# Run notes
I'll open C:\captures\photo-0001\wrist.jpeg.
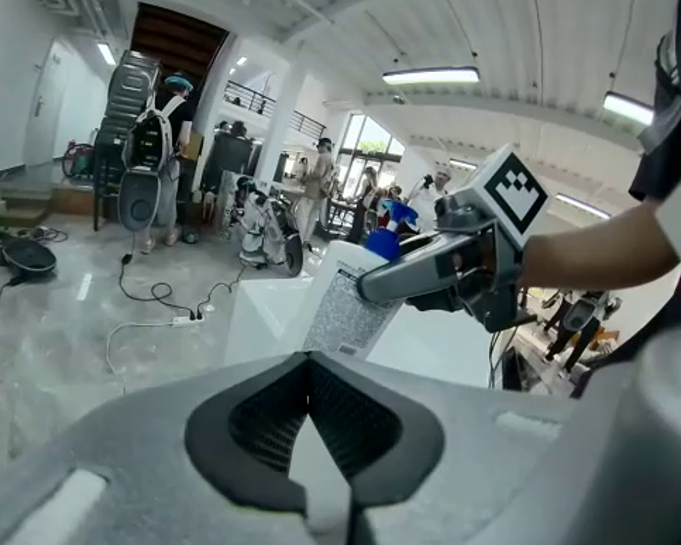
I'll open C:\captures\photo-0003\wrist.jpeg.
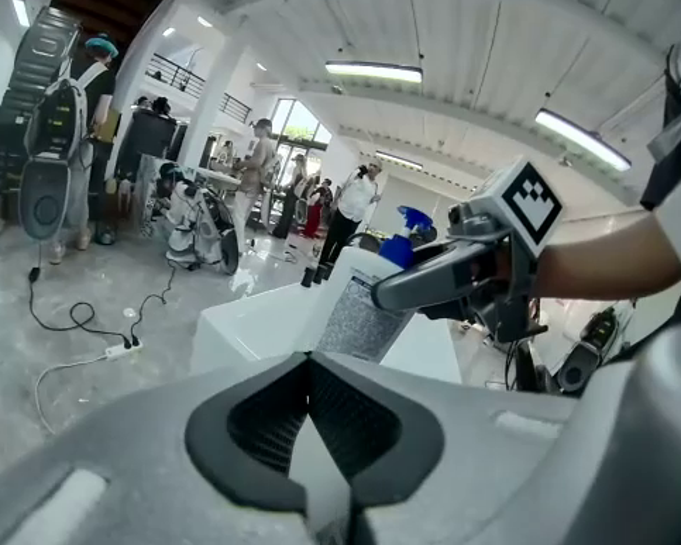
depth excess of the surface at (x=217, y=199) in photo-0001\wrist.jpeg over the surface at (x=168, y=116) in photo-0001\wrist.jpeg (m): 1.446
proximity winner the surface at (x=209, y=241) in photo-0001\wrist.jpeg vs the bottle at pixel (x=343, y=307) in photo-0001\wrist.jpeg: bottle at pixel (x=343, y=307) in photo-0001\wrist.jpeg
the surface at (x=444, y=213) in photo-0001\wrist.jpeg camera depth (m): 0.201
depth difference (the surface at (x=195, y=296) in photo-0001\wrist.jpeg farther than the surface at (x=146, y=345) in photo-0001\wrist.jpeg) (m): 0.487
